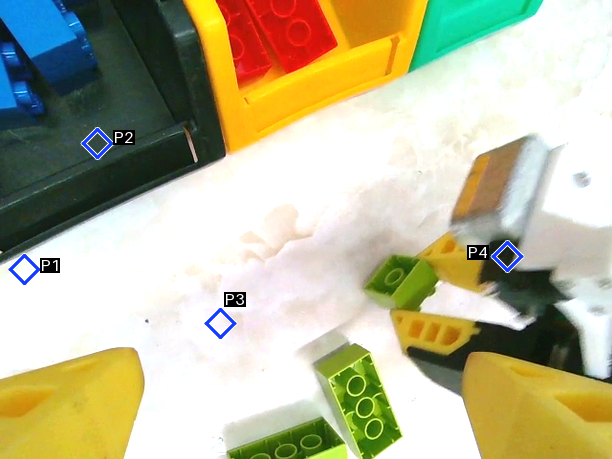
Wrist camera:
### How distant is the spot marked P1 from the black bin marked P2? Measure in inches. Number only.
2.8

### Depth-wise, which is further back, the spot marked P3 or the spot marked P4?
spot marked P3

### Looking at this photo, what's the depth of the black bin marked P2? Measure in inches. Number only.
7.5

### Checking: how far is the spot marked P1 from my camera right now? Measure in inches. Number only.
7.2

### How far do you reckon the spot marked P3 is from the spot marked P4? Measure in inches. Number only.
6.2

